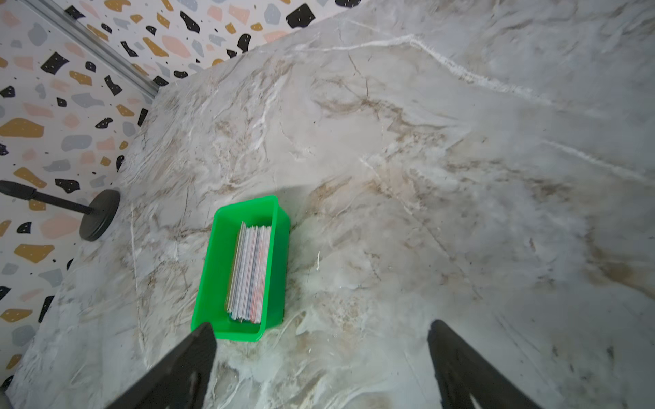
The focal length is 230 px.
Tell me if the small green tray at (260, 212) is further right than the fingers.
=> No
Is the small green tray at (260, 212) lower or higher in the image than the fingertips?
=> Higher
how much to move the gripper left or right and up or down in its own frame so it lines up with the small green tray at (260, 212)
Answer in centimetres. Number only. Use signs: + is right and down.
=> (-7.5, 4.1)
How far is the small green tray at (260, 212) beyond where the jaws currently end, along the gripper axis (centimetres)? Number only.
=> 17.4
